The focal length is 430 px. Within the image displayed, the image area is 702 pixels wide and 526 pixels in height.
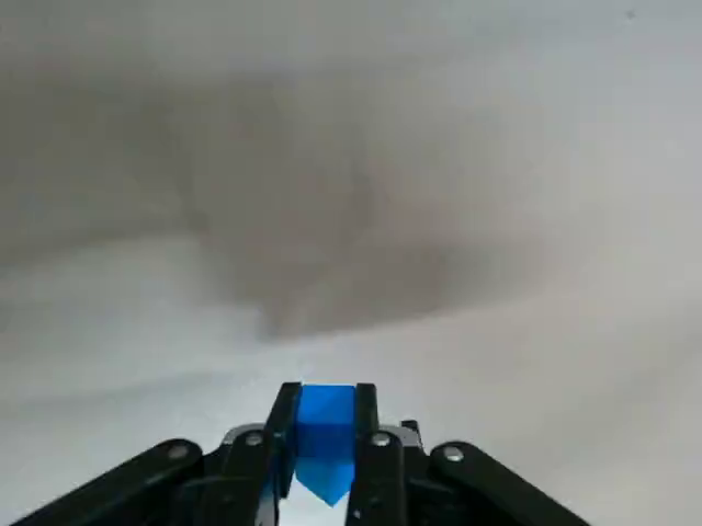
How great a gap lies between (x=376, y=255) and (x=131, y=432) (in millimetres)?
163

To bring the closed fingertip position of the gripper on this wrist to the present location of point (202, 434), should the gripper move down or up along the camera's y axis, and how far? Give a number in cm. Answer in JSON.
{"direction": "down", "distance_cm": 4.2}

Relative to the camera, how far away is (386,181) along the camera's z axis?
0.644 ft

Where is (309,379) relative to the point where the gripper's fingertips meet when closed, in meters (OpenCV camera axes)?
(-0.015, 0.010, 0.077)

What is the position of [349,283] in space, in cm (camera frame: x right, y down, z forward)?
(-0.2, 0.7, 21.4)

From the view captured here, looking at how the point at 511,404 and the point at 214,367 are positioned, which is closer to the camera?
the point at 214,367

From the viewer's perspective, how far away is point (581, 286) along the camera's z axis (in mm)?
237

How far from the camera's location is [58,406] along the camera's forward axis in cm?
21.6

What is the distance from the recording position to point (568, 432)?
0.28 m

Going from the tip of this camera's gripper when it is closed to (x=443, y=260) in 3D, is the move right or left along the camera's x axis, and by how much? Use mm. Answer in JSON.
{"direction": "right", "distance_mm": 54}

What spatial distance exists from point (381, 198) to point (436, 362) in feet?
0.33

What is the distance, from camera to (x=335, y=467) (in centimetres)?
13.8

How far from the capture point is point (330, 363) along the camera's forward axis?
23.1 centimetres

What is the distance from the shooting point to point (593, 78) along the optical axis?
0.633 feet

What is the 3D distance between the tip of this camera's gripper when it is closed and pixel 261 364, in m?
0.08

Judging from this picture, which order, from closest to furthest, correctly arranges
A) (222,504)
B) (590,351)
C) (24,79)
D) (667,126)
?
(222,504), (24,79), (667,126), (590,351)

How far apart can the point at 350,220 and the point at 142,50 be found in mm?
108

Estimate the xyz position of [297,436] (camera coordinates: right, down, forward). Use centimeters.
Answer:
(-1.7, 5.3, 13.5)

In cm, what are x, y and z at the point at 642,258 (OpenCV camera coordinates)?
(16.2, -0.6, 23.6)

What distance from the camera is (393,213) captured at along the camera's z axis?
20.3cm

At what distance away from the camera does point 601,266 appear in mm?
234

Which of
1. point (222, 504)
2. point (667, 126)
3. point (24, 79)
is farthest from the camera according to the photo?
point (667, 126)

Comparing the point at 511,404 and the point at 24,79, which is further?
the point at 511,404

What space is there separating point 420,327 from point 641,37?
0.554 feet

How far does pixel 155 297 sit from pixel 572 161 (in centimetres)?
21.2

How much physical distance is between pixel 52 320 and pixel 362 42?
0.19 m

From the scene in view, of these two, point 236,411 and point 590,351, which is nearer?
point 236,411
